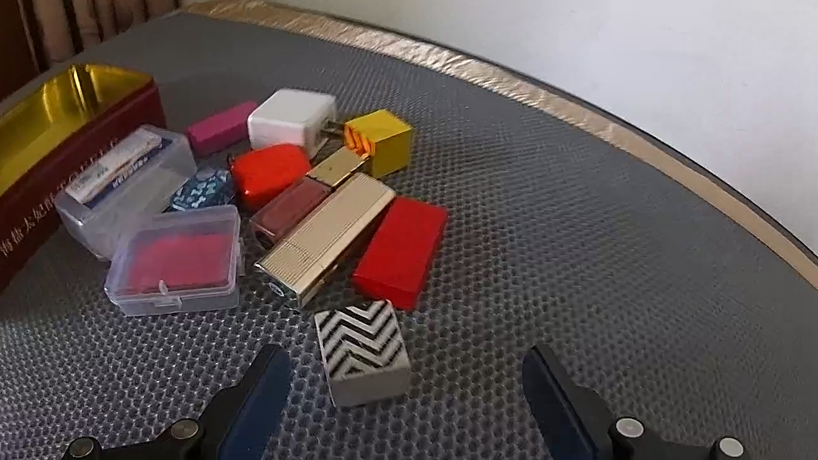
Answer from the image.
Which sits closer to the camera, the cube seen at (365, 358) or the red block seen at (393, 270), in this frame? the cube
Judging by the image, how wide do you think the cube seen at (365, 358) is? 3.1 centimeters
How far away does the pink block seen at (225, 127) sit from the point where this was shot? 25.9 centimeters
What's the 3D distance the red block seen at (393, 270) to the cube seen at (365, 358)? 5.6 centimeters
